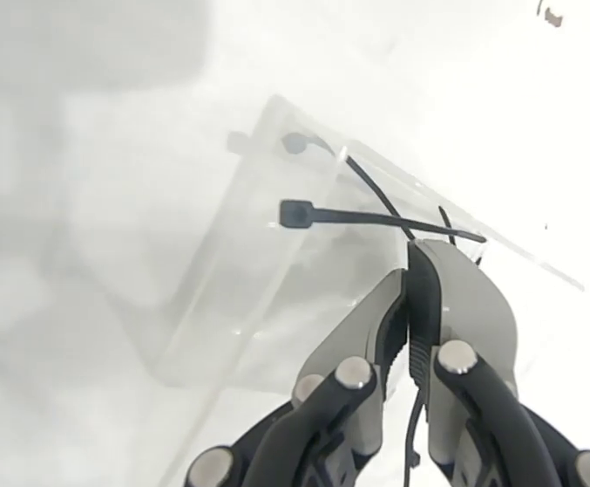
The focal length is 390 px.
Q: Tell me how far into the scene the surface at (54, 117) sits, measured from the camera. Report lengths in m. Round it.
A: About 0.10 m
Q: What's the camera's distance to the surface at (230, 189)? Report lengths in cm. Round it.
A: About 11 cm
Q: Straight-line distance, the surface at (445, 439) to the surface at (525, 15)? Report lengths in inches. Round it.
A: About 5 in
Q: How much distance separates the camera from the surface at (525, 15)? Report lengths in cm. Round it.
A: About 11 cm
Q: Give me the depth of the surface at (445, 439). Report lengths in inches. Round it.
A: About 3 in
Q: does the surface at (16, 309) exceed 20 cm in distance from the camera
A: No
